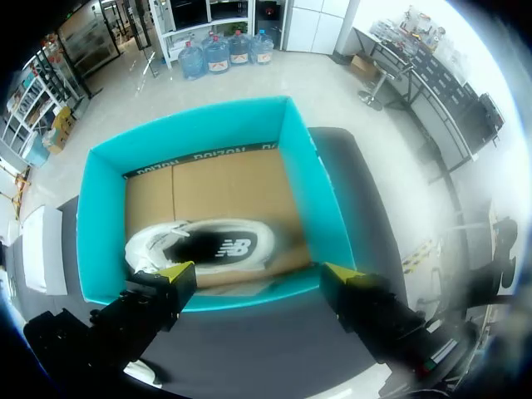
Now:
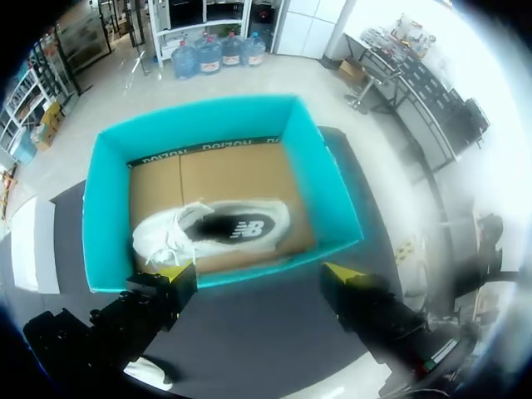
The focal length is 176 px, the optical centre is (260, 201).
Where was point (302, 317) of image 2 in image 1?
[293, 335]
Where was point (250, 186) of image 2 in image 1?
[242, 198]
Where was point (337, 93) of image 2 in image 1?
[350, 89]
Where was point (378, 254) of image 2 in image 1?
[384, 271]
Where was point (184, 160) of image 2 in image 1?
[176, 171]
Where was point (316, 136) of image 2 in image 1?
[308, 143]
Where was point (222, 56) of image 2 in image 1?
[230, 54]
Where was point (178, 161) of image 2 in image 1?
[170, 172]
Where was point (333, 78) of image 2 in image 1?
[345, 74]
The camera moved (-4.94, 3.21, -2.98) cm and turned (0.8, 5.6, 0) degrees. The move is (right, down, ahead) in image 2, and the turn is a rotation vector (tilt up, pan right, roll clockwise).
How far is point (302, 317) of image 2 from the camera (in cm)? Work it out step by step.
In image 1: (293, 335)
Lens distortion: too large to triangulate
Depth by eye: about 30.9 cm
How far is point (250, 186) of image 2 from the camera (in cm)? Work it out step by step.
In image 1: (242, 198)
Lens distortion: small
With the camera's turn undone = (242, 198) rotated by (-0.8, -5.6, 0) degrees = (224, 200)
Shift in x = 224 - 250 = -26 px
Pixels from centre = 224 - 260 = -36 px
Depth = (focal length * move right - pixels from centre * move ahead) / shift = (176 * (-4.94) - (-36) * (-2.98)) / (-26) = (-869.44 - 107.28) / (-26) = -976.72 / (-26) = 37.6 cm
